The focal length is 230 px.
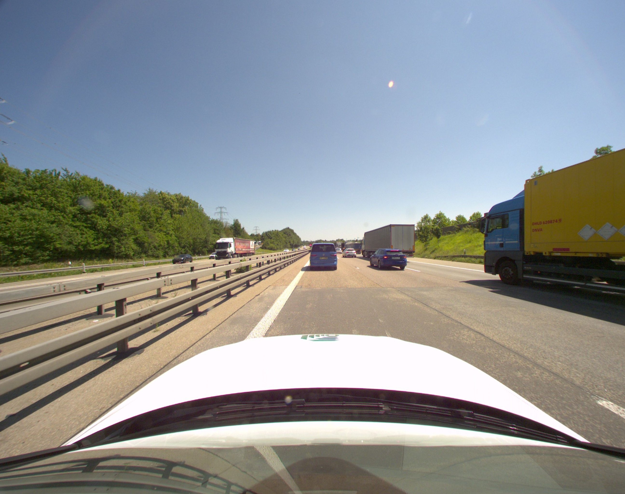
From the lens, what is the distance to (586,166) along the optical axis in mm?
6695

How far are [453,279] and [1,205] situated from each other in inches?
1518

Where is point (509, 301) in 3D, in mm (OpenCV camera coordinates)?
(5380, 1527, 6530)

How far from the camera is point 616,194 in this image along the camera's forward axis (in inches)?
238

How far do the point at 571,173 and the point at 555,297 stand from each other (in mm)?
3751

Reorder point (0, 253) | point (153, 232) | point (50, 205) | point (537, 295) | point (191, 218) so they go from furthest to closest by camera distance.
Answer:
point (191, 218) → point (153, 232) → point (50, 205) → point (0, 253) → point (537, 295)

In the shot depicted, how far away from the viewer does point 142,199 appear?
59.2 metres

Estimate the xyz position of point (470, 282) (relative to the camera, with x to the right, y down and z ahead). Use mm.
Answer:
(6486, 1543, 9882)

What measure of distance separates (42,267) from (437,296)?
36.1m

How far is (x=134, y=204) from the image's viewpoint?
46449 mm

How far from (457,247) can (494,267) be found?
26076 millimetres

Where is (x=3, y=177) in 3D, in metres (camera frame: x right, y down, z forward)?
(-31.33, -6.67, 23.34)

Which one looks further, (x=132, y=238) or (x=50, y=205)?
(x=132, y=238)

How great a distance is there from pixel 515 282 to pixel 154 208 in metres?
61.4

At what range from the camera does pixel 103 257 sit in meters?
33.4

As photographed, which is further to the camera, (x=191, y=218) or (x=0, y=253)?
(x=191, y=218)

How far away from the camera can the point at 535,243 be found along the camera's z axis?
27.1ft

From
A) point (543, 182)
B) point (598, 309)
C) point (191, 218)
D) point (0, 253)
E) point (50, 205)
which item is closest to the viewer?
point (598, 309)

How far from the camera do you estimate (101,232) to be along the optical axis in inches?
1296

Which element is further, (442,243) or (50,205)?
(442,243)

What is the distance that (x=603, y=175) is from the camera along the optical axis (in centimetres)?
627

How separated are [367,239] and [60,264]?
3821 centimetres

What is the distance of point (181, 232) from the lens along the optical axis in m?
57.6
